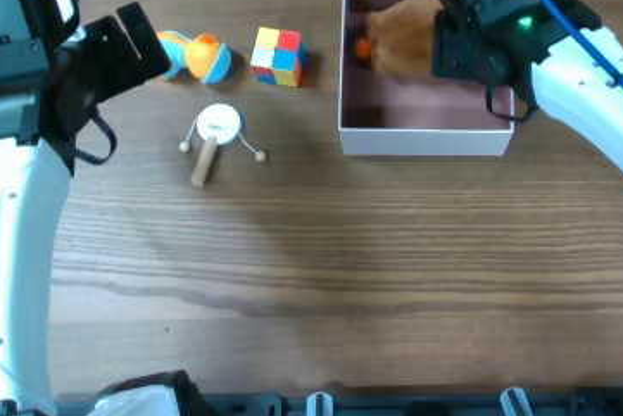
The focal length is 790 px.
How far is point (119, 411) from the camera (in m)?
0.596
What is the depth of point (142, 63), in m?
0.712
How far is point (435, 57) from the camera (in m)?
0.793
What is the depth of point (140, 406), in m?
0.623
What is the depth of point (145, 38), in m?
0.706
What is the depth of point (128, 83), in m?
0.696
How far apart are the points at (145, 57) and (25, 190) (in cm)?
25.3
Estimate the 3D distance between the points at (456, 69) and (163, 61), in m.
0.275
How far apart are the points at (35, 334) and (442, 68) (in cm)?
44.1
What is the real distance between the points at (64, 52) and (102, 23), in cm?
5.4
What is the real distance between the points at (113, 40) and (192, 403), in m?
0.327
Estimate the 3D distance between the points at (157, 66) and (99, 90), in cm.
6.7
